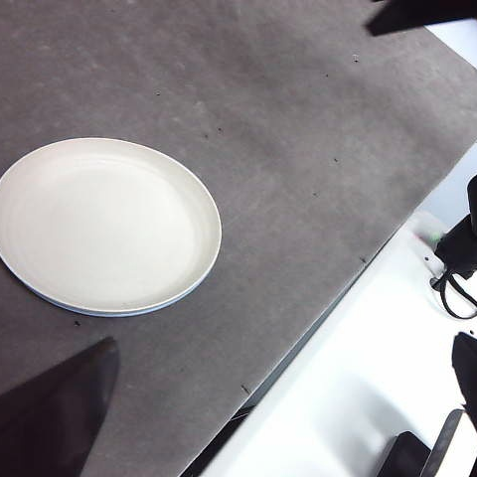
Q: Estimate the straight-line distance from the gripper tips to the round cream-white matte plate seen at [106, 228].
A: 37.9 cm
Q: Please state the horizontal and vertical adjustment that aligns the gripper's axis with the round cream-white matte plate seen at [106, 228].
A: left: 18.2 cm and down: 7.7 cm
